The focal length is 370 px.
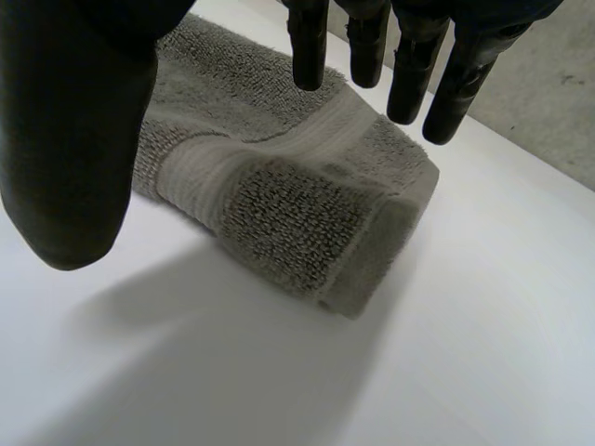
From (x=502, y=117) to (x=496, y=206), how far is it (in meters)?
0.244

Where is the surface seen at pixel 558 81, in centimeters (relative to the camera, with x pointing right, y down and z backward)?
(37.3, -19.6, -51.3)

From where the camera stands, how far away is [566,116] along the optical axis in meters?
0.523

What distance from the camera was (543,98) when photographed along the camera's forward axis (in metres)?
0.529

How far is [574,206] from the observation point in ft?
1.536

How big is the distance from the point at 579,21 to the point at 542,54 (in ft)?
0.163

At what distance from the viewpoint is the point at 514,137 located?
0.567 metres

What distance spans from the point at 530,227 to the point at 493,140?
0.642 ft

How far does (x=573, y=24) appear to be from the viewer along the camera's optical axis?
48.4cm

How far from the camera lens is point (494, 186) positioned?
1.411ft

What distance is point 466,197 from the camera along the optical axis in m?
0.390

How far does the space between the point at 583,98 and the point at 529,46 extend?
0.103 metres

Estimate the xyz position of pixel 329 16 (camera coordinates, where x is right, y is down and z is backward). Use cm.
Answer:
(6.3, -36.4, -64.9)

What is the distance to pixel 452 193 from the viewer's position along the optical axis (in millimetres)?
387

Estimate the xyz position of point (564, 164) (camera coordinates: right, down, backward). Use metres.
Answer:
(0.407, -0.083, -0.545)

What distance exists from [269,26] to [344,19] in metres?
0.168

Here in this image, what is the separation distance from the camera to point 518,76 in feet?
1.759
